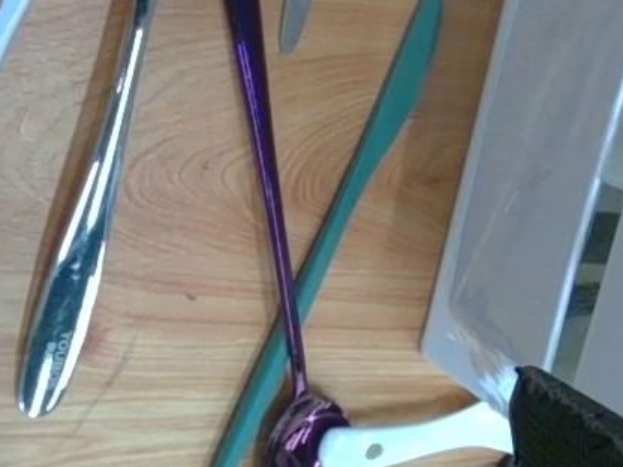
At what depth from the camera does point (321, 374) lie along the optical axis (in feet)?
1.08

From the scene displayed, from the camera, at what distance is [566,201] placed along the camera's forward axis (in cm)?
24.4

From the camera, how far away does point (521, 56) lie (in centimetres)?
26.1

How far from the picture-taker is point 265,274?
30.1 centimetres

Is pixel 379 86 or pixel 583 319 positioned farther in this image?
pixel 379 86

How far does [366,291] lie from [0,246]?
12.9 cm

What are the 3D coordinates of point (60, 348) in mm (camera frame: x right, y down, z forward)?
(-70, 32, 264)

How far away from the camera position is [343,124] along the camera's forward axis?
11.68 inches

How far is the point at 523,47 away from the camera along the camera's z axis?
0.851 feet

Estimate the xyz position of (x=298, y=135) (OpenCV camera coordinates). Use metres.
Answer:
(-0.004, -0.029, 0.288)

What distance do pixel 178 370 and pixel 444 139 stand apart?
0.374ft

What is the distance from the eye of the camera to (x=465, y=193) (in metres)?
0.33

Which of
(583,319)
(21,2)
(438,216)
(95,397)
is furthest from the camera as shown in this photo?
(438,216)

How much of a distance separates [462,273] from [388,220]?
0.04 m

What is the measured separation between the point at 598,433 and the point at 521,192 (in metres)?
0.15

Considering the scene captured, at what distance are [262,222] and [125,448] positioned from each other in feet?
0.27

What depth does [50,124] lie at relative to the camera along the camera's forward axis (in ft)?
0.80

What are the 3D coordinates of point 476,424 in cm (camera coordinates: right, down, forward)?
(6.2, 7.3, 37.4)

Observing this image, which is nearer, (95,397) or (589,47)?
(589,47)

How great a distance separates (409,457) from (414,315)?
5.4cm

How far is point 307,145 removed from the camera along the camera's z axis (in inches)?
11.49

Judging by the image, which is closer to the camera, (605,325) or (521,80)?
(605,325)

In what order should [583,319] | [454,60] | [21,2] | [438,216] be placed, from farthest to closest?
[438,216] > [454,60] > [583,319] > [21,2]
